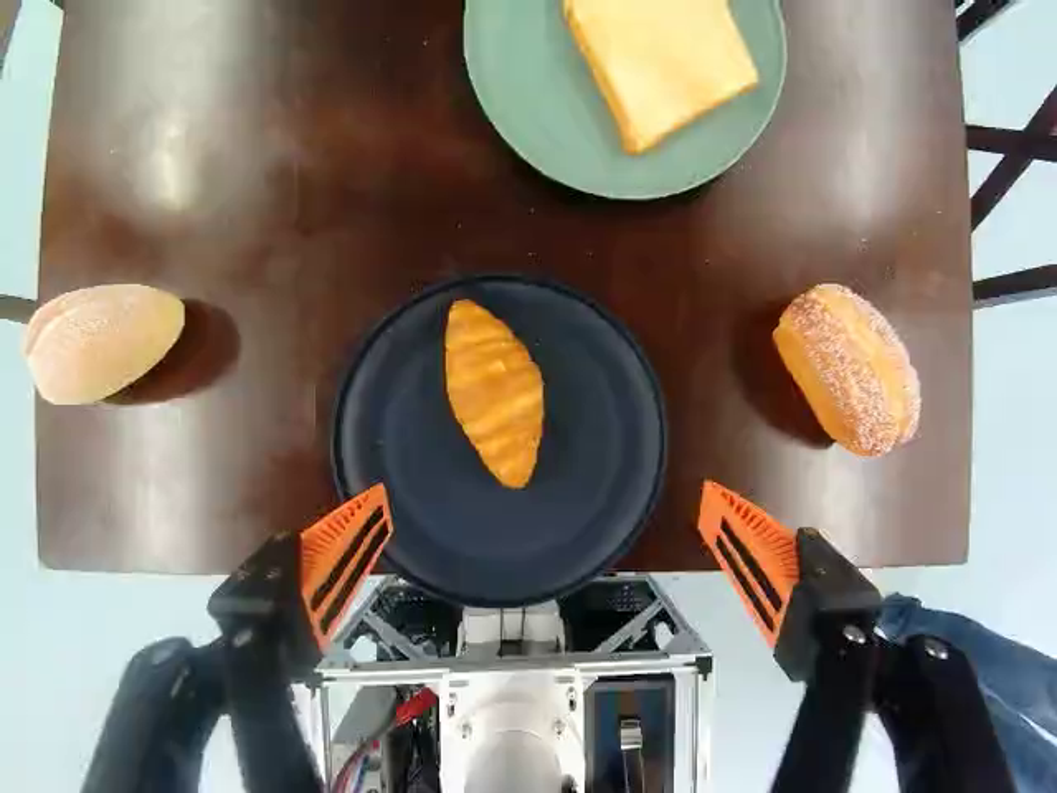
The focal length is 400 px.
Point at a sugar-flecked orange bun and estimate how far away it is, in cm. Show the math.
Location: (848, 367)
Opposite edges: (805, 291), (898, 445)
Span in pixels = sqrt((898 - 805)**2 + (445 - 291)**2) = 180 px
Real span ~ 13.4 cm
Depth = focal length * real span / span in pixels = 400 * 13.4 / 180 = 29.8 cm
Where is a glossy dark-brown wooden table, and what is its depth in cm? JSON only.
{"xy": [248, 446], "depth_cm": 31.7}
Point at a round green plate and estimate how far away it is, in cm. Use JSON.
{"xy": [516, 116], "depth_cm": 31.1}
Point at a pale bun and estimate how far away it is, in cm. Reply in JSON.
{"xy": [103, 342], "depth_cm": 26.3}
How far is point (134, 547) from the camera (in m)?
0.313
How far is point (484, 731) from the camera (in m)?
0.510
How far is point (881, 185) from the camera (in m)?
0.334
